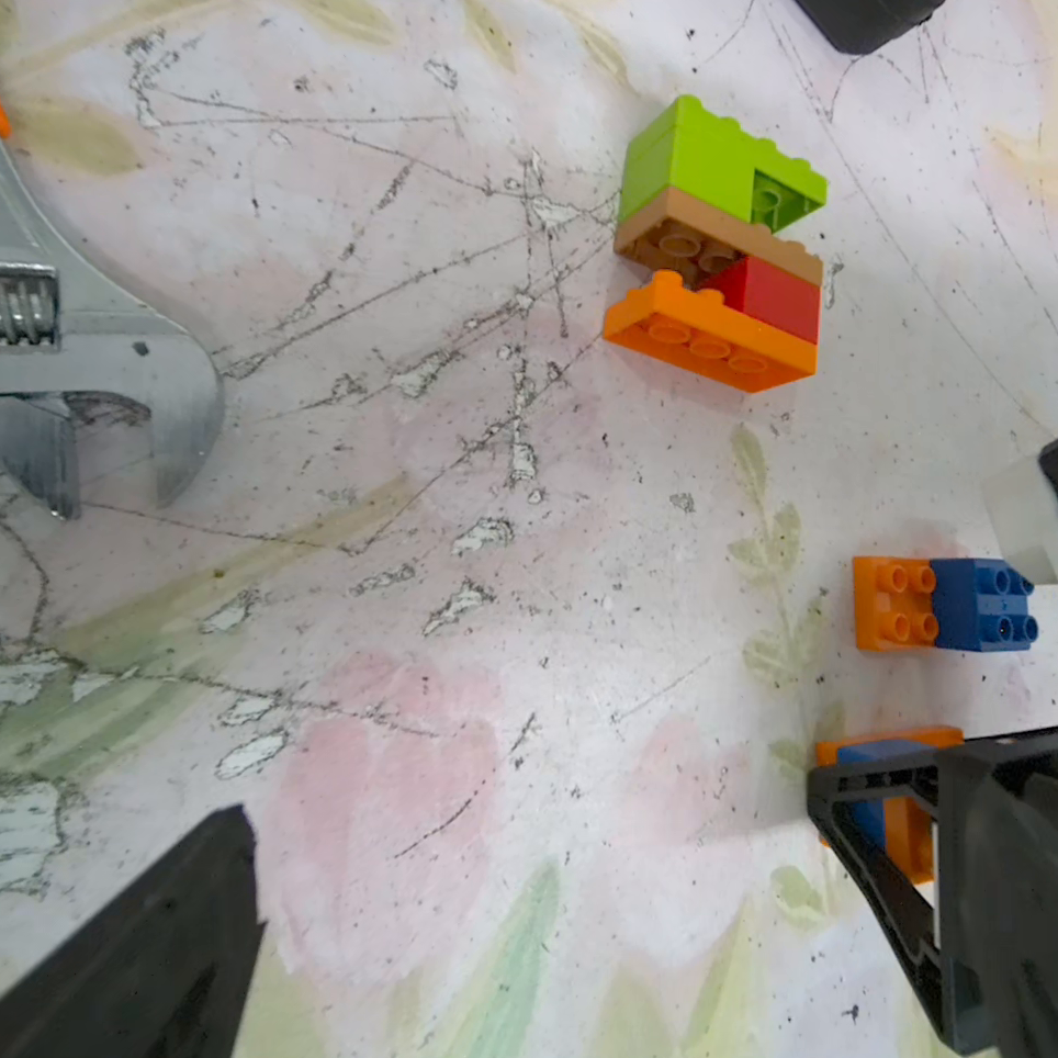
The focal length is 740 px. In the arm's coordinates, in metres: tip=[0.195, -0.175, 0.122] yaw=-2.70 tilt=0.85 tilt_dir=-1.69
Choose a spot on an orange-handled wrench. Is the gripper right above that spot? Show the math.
Orange-handled wrench: pixel (31, 327)
Where the gripper would land: (391, 733)
Offset right in the image ≈ -0.083 m
Offset up in the image ≈ 0.082 m
Image right, in the arm's axes = (cos(yaw), sin(yaw)) = (cos(-2.70), sin(-2.70)) = (-0.904, -0.427)
Image up, in the arm's axes = (-sin(yaw), cos(yaw)) = (0.427, -0.904)
Move = offset right × image right + offset up × image up = -0.083 × (-0.904, -0.427) + 0.082 × (0.427, -0.904) = (0.110, -0.039) m
Target = tip + move = (0.195, -0.175) + (0.110, -0.039) = (0.305, -0.214) m
Length of the move = √(0.110² + (-0.039)²) = 0.117 m
Lined up (within 0.02 m)? 0.117 ≥ 0.02, so no
